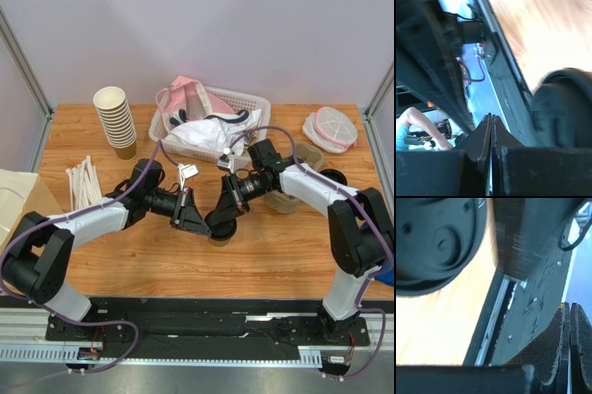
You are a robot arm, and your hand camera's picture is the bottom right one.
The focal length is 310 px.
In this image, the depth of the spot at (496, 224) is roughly eleven centimetres.
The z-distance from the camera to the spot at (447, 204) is fifteen centimetres.
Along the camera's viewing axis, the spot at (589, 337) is nine centimetres out.
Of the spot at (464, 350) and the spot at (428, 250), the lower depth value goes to the spot at (428, 250).
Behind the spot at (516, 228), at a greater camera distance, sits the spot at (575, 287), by forty centimetres.
